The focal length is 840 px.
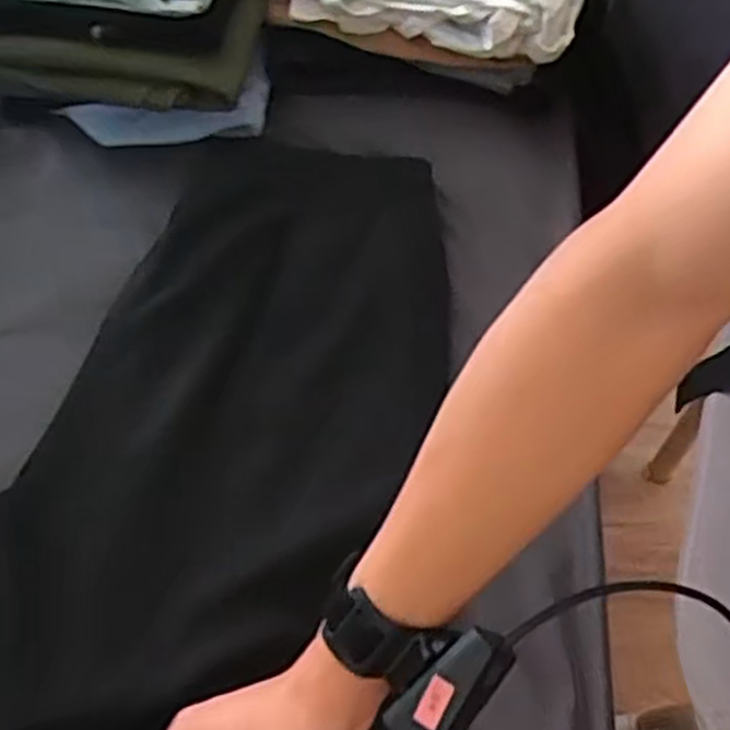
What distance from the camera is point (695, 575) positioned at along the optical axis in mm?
570

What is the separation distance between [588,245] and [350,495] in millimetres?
289

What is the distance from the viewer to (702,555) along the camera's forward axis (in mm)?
576

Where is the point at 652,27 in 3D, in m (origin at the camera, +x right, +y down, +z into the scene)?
(0.228, -0.267, 0.651)

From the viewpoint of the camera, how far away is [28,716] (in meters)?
0.53

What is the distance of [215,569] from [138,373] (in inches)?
6.85

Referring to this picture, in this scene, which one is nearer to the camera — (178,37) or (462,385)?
(462,385)

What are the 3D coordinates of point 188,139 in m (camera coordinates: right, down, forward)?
(-0.157, -0.202, 0.750)

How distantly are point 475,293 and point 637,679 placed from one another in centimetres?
48.6

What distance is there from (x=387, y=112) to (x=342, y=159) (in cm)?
10.4

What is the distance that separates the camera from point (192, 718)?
1.547ft

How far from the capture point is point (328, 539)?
57.1 cm

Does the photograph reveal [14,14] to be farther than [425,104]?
No

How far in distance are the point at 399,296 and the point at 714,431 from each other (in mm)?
259

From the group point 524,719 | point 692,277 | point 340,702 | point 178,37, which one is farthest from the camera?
point 178,37

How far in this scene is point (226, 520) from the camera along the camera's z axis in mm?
584

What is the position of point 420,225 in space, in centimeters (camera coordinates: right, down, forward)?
(4.4, -11.1, 66.4)

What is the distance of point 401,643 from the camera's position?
430 mm

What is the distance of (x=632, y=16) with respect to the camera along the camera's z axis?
64.6 cm

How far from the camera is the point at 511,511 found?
16.02 inches

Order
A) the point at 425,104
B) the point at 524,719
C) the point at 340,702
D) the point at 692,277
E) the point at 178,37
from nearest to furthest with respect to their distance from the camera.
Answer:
the point at 692,277 < the point at 340,702 < the point at 524,719 < the point at 178,37 < the point at 425,104

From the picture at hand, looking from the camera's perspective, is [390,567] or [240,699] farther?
[240,699]

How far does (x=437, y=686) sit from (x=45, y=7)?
0.57 m
